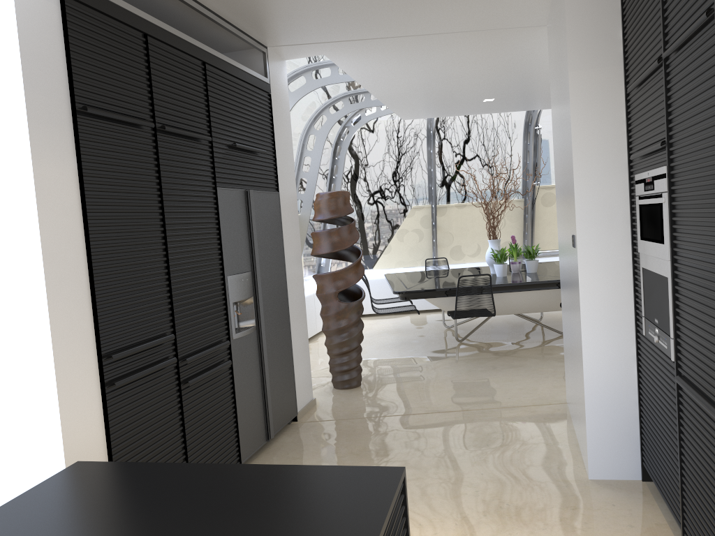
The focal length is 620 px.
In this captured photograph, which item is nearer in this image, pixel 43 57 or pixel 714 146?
pixel 714 146

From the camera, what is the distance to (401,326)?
8898mm

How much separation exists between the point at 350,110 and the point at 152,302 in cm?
566

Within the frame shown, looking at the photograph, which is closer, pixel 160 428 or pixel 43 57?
pixel 43 57

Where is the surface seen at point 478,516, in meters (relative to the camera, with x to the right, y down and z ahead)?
(0.61, 1.25, 3.12)

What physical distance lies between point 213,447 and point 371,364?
3245 mm

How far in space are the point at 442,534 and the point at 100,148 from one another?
7.83ft

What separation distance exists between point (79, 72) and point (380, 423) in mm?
3165

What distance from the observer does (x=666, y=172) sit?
2.52m

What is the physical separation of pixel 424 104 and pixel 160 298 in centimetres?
519

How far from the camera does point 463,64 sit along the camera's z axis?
5.68 m

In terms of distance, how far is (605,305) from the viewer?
335 centimetres

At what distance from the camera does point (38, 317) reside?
241 cm

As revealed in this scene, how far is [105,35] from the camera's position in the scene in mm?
2819

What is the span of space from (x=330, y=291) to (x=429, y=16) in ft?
8.06

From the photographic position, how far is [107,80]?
9.25ft

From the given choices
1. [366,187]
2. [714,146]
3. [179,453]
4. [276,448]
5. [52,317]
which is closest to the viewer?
[714,146]

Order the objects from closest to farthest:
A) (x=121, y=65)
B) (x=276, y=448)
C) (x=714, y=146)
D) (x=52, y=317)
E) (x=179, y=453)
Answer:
(x=714, y=146) < (x=52, y=317) < (x=121, y=65) < (x=179, y=453) < (x=276, y=448)

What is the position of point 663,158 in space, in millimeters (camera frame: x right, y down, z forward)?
(1275, -455, 2578)

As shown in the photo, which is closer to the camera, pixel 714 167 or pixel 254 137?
pixel 714 167

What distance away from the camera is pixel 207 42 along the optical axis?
4489mm

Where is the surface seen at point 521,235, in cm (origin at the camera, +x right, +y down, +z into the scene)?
(273, -54, 1034)

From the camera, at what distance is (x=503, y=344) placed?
719cm
